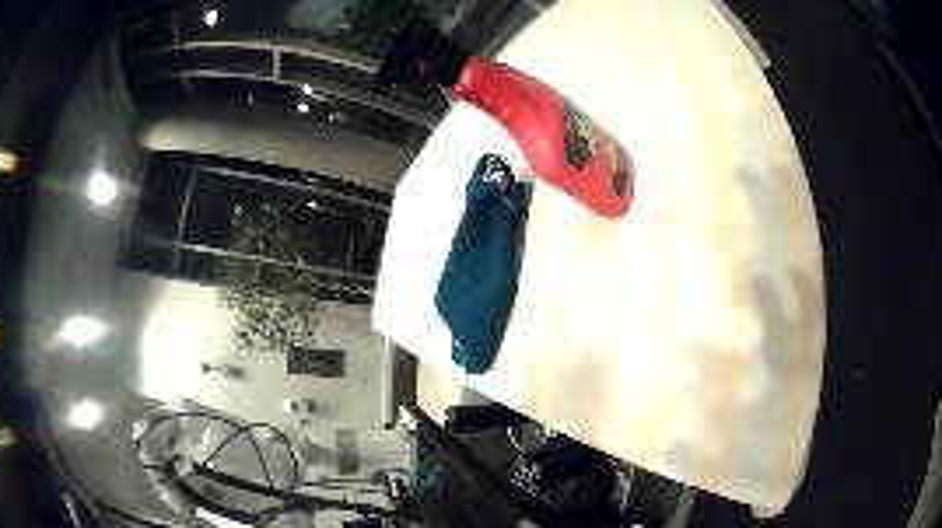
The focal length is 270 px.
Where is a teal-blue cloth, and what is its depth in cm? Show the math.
Position in the image: (474, 298)
Edges: (449, 256), (517, 273)
Span in pixels = √((517 - 449)² + (273 - 256)²) = 70 px
Physical span ≈ 10.9 cm
Depth = focal length · physical span / span in pixels = 270 · 10.9 / 70 = 42.0 cm
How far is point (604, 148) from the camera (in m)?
0.238
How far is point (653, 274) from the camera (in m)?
0.251
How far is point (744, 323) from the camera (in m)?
0.174
